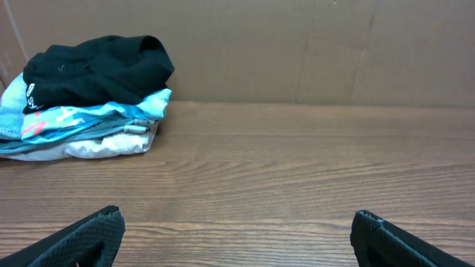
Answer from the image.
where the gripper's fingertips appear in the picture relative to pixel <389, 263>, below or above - Above.
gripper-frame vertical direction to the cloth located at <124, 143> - Down.
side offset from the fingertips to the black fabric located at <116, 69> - 20 cm left.
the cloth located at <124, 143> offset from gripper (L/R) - 19 cm left.
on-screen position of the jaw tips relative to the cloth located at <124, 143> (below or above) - Below.
